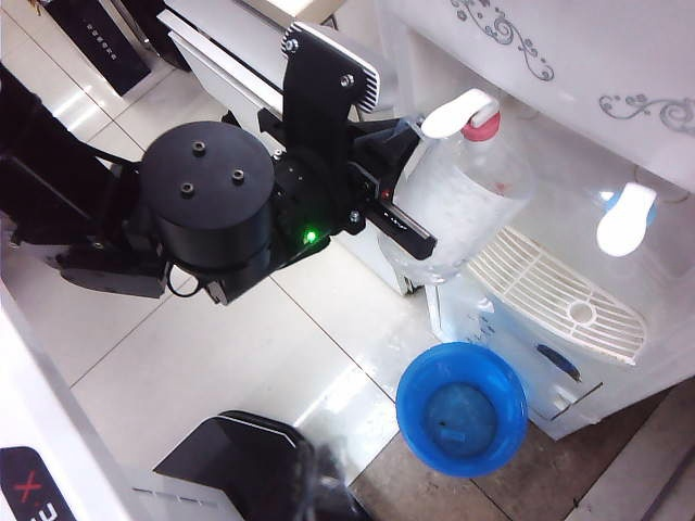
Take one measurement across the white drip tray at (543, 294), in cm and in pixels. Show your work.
Real size: about 5.9 cm
Edge pixels: (542, 326), (579, 275)
Size in the image = sqrt((579 - 542)^2 + (326 - 275)^2) = 63 px
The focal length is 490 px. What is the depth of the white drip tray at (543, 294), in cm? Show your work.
Depth = focal length * real size / size in the image = 490 * 5.9 / 63 = 45.9 cm
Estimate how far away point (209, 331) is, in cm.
119.1
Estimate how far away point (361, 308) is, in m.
1.133
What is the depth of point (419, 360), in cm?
84.4
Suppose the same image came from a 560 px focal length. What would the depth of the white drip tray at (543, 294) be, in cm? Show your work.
Depth = focal length * real size / size in the image = 560 * 5.9 / 63 = 52.4 cm
